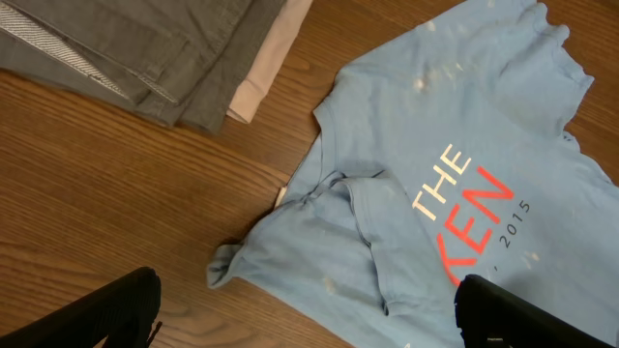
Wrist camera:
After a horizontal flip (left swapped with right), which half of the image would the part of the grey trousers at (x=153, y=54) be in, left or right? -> right
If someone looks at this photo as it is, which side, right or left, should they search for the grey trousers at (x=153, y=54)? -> left
